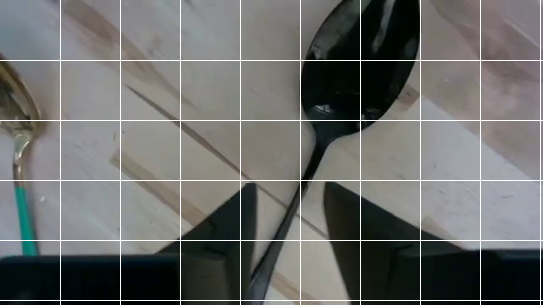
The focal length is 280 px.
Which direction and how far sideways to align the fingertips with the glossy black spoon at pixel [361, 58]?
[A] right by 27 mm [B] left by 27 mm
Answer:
A
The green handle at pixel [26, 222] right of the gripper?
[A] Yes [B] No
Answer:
B
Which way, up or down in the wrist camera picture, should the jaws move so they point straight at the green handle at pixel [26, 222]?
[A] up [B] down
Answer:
B
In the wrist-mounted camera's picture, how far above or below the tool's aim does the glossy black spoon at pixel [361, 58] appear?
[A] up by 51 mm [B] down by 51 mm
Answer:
A
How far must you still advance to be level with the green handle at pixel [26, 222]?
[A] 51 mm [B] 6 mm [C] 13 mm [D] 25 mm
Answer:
A
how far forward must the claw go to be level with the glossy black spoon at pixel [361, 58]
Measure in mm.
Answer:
24 mm.
